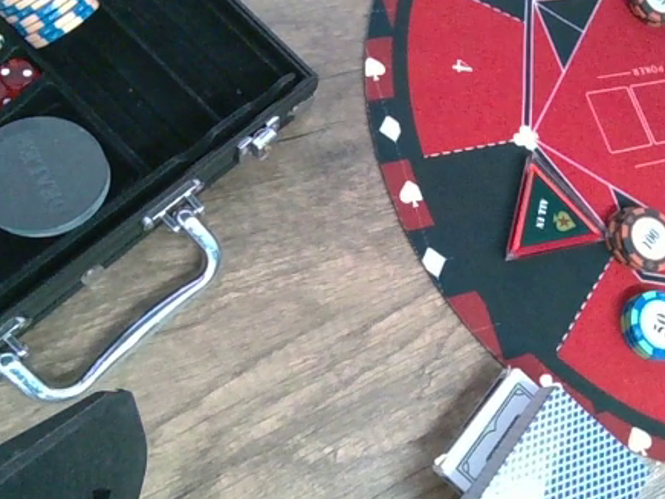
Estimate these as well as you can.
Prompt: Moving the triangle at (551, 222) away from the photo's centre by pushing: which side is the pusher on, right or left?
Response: left

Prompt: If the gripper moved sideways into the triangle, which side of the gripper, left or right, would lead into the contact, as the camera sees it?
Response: right

